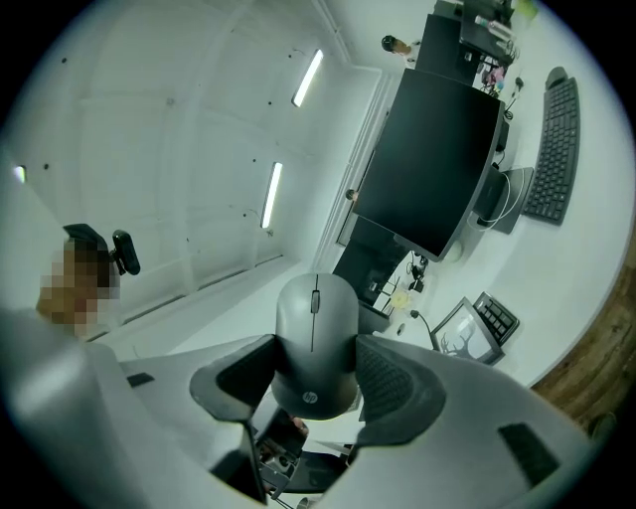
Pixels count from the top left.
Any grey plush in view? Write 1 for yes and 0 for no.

0

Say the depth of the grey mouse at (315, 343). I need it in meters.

0.10

